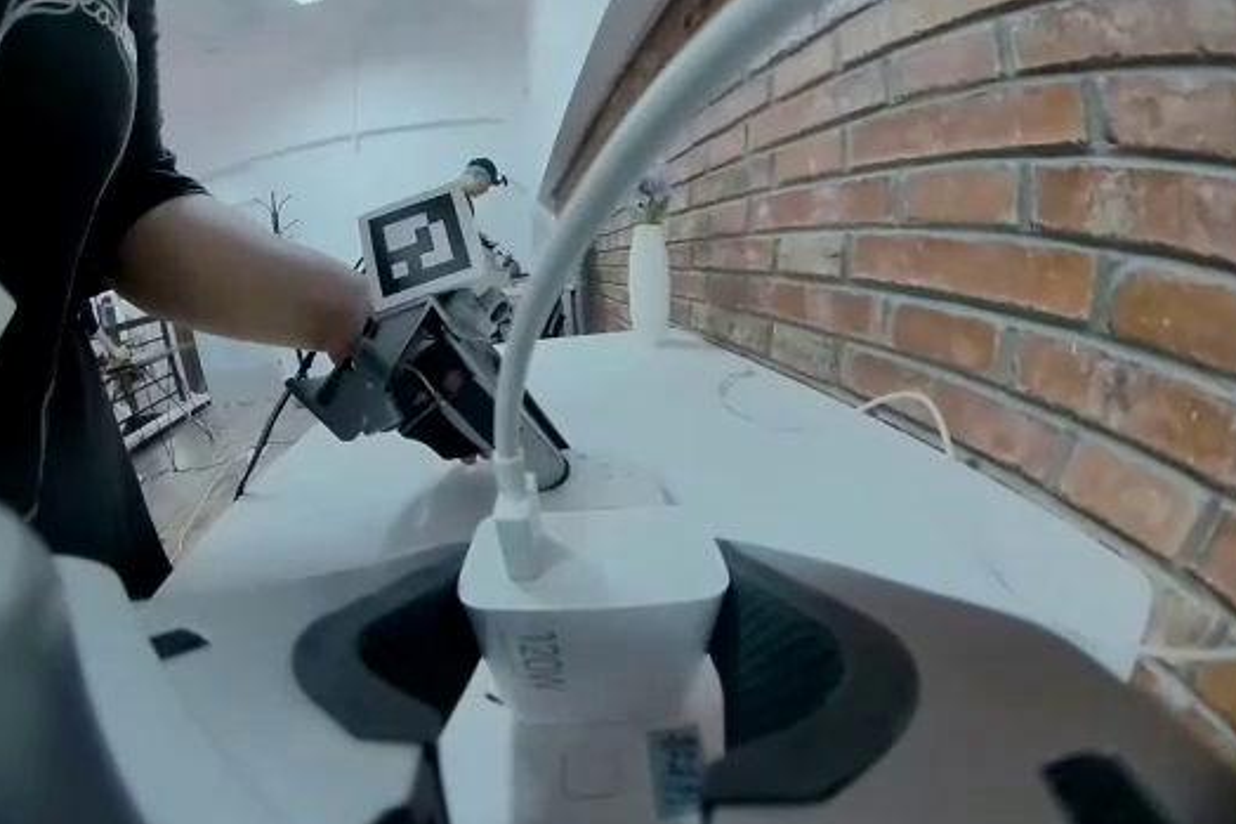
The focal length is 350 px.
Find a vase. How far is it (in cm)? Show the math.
Position in the image: (649, 289)
Edges: (648, 225), (648, 336)
Apparent size = 336 - 225 = 111 px
Actual size ≈ 19.8 cm
Depth = focal length × actual size / apparent size = 350 × 19.8 / 111 = 62.4 cm
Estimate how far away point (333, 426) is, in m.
0.20
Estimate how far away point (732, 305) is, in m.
0.56
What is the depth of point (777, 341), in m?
0.46
